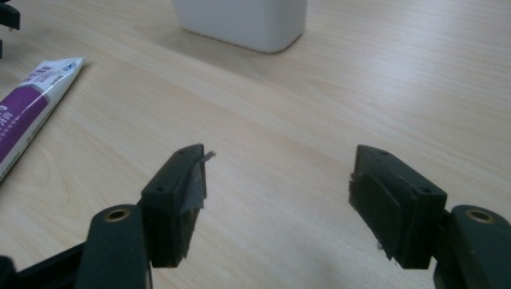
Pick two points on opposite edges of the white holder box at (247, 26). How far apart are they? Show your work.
Actual span ≈ 13.6 cm
Endpoints: (183, 26), (304, 26)
Apparent span = 304 - 183 = 121 px
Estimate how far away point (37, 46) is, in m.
0.32
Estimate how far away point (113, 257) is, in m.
0.05
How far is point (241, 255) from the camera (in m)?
0.14
